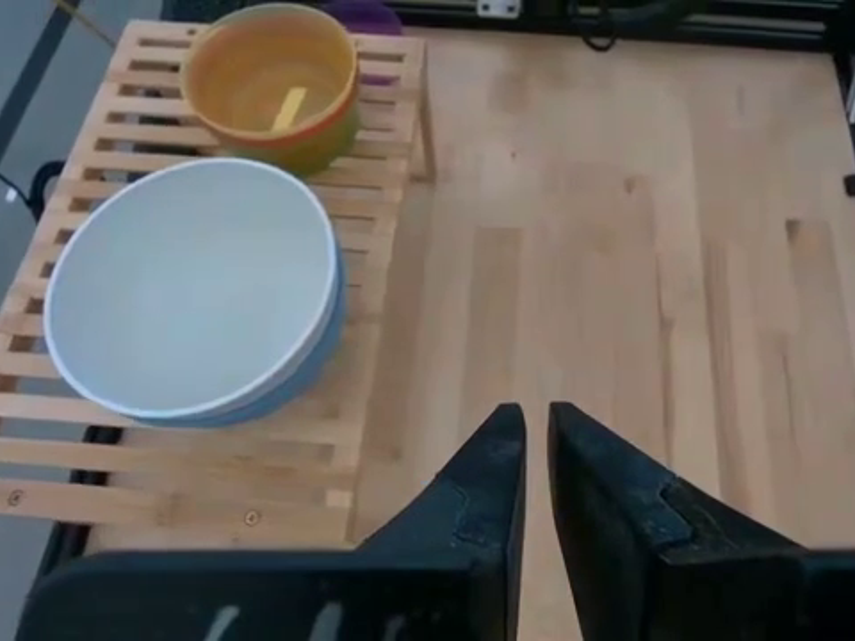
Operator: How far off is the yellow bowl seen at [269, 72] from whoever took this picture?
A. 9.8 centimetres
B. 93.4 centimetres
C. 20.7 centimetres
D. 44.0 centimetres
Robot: D. 44.0 centimetres
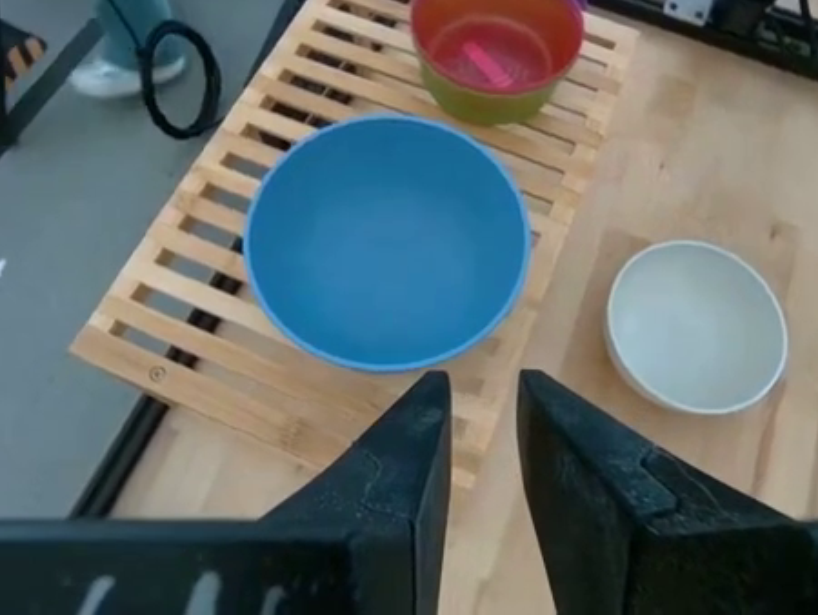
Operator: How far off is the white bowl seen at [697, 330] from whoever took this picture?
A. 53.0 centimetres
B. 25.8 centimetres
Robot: A. 53.0 centimetres
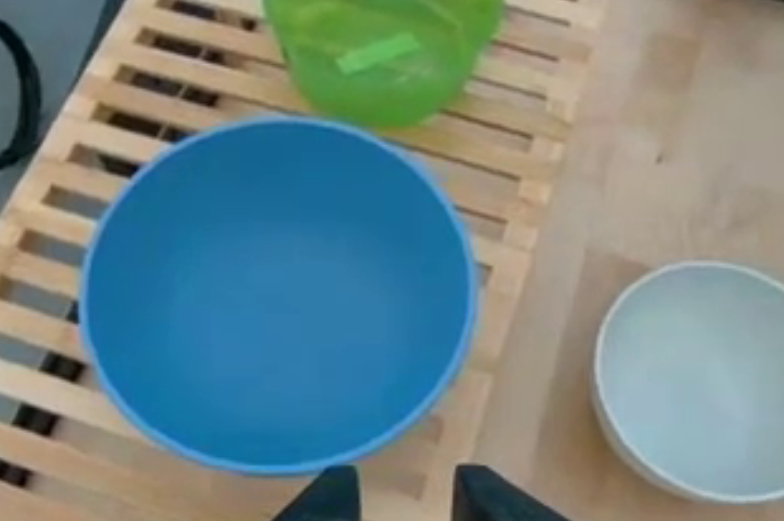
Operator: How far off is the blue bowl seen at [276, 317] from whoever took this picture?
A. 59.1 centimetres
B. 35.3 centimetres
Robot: B. 35.3 centimetres
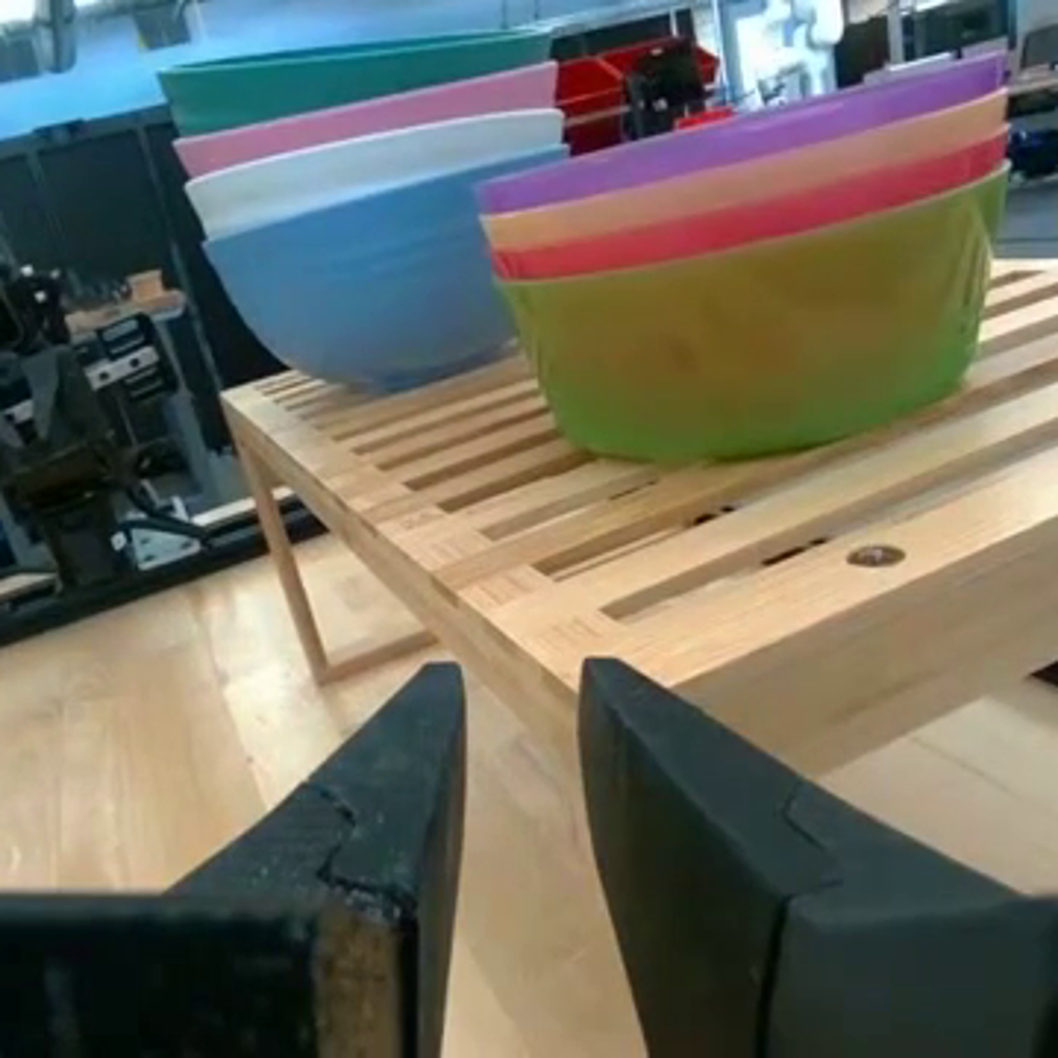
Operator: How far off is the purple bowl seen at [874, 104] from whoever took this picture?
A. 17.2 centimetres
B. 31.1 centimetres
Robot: A. 17.2 centimetres
